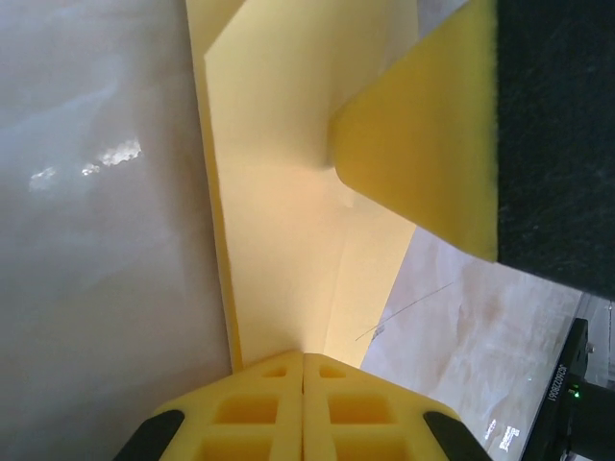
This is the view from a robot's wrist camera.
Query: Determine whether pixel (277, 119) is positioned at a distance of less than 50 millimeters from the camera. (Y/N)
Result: N
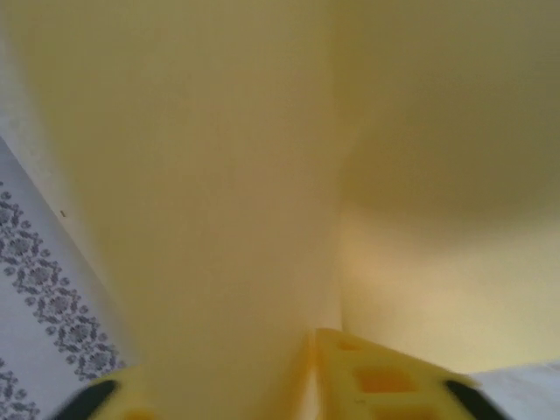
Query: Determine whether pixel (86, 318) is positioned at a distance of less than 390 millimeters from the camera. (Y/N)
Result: N
